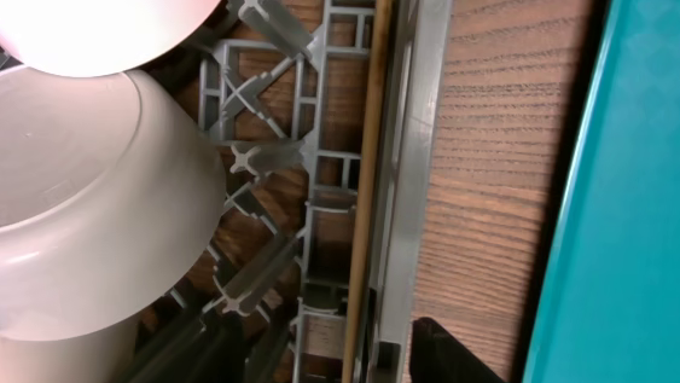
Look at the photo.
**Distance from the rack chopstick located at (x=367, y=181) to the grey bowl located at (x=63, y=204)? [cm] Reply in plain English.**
The distance of the grey bowl located at (x=63, y=204) from the rack chopstick located at (x=367, y=181) is about 13.0 cm.

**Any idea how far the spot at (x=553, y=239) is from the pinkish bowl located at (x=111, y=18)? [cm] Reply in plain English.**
Going straight from the spot at (x=553, y=239) to the pinkish bowl located at (x=111, y=18) covers 22.5 cm.

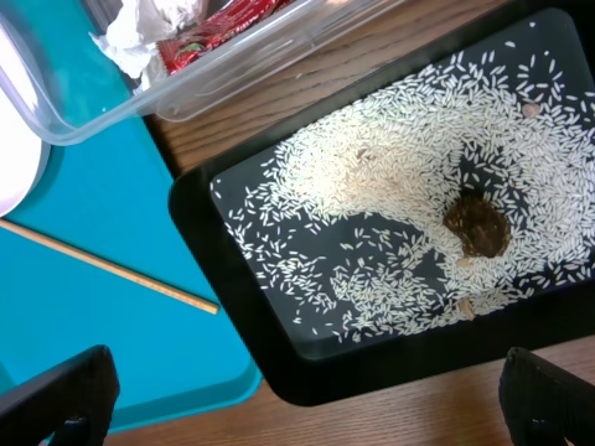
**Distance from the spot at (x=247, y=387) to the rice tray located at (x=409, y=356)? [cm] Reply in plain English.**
The distance of the rice tray located at (x=409, y=356) from the spot at (x=247, y=387) is about 14.0 cm.

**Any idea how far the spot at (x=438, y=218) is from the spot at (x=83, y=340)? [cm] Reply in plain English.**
Going straight from the spot at (x=438, y=218) to the spot at (x=83, y=340) covers 33.2 cm.

